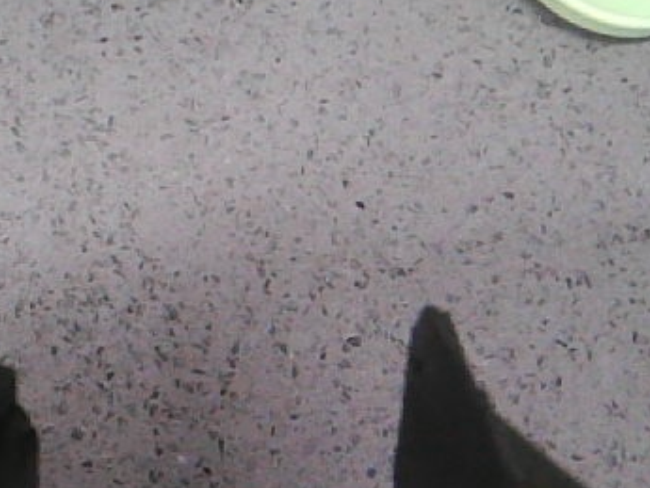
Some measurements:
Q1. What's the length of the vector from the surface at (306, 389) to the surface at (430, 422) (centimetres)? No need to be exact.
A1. Somewhere around 12 centimetres.

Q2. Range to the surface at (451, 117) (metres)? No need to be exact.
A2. 0.26 metres or so.

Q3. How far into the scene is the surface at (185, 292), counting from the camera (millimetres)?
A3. About 234 millimetres from the camera.

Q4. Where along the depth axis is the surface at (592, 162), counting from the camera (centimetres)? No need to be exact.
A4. Somewhere near 26 centimetres.

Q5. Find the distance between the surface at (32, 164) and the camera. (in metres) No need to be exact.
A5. Maybe 0.24 metres.

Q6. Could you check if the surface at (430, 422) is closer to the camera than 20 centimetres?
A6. yep

